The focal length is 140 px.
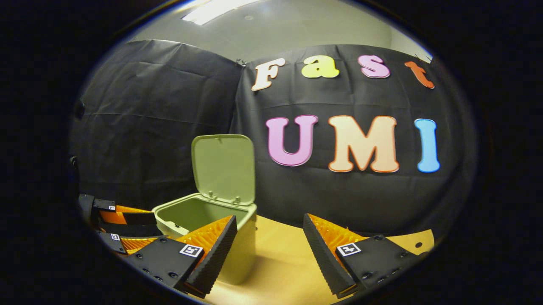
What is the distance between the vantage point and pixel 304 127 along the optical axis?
2.317 ft

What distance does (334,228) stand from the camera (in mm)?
104

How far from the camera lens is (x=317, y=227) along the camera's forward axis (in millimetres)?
112

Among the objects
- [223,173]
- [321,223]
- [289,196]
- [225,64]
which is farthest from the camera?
[225,64]

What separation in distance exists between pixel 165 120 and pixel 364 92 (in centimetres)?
121.4

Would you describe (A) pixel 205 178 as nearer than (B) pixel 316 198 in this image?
Yes

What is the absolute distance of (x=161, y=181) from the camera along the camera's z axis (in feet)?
2.432

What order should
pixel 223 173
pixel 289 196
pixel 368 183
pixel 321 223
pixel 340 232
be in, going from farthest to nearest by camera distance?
pixel 289 196 > pixel 368 183 > pixel 223 173 > pixel 321 223 > pixel 340 232

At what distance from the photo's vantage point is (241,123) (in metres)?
1.001

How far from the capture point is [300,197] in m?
0.725

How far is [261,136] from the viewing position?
0.876m

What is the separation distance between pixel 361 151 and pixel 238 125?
86.0 cm

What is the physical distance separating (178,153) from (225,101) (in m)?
0.599

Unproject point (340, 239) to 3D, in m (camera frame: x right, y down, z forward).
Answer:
(0.057, 0.066, 0.085)

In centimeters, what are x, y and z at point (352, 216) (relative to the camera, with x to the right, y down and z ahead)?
(42.4, 28.6, 56.4)

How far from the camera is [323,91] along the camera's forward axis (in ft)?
2.100

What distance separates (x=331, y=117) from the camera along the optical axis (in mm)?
626

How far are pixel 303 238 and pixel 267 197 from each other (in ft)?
1.260

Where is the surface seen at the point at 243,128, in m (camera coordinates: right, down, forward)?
(-0.181, -0.313, 0.985)

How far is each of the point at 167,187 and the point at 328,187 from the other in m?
1.014

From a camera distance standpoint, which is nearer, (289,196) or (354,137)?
(354,137)

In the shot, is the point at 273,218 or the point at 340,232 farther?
the point at 273,218

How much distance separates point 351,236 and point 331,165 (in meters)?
0.599
